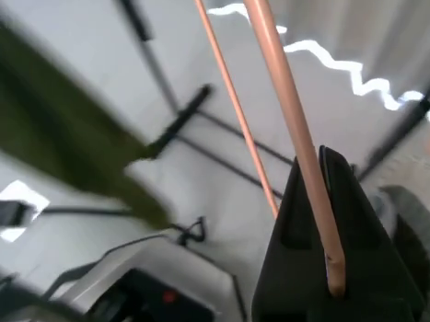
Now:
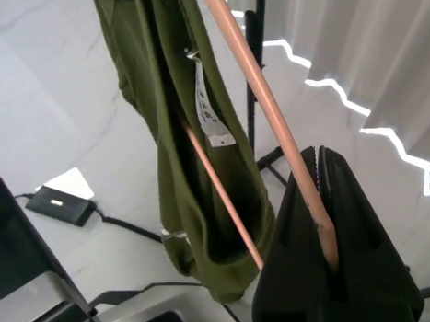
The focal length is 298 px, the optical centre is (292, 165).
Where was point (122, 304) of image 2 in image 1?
[84, 276]
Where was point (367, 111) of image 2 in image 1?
[283, 27]
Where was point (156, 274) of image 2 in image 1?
[118, 244]
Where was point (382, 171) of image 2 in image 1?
[313, 84]
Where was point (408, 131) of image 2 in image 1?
[327, 37]
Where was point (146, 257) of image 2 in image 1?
[102, 232]
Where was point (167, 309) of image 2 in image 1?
[130, 267]
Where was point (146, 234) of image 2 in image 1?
[94, 211]
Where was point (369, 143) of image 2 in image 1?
[294, 59]
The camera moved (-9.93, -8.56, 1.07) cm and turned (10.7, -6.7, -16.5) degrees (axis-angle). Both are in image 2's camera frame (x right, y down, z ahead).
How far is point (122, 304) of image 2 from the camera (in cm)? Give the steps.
In image 1: (84, 276)
Lens distortion: small
Corrected for the turn = (84, 276) rotated by (-10.7, 6.7, 16.5) degrees = (90, 271)
Shift in y = 271 - 304 = -33 px
Pixels from centre = 271 - 165 = 106 px
Depth = (focal length * move down - pixels from centre * move ahead) / shift = (298 * (-8.56) - 106 * 1.07) / (-33) = (-2550.88 - 113.42) / (-33) = -2664.3 / (-33) = 80.7 cm
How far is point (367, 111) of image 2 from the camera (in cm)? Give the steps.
In image 1: (283, 27)
Lens distortion: small
Corrected for the turn = (283, 27) rotated by (-10.7, 6.7, 16.5) degrees = (347, 96)
Shift in x = 347 - 367 = -20 px
Pixels from centre = 347 - 292 = 55 px
Depth = (focal length * move right - pixels from centre * move ahead) / shift = (298 * (-9.93) - 55 * 1.07) / (-20) = (-2959.14 - 58.85) / (-20) = -3017.99 / (-20) = 150.9 cm
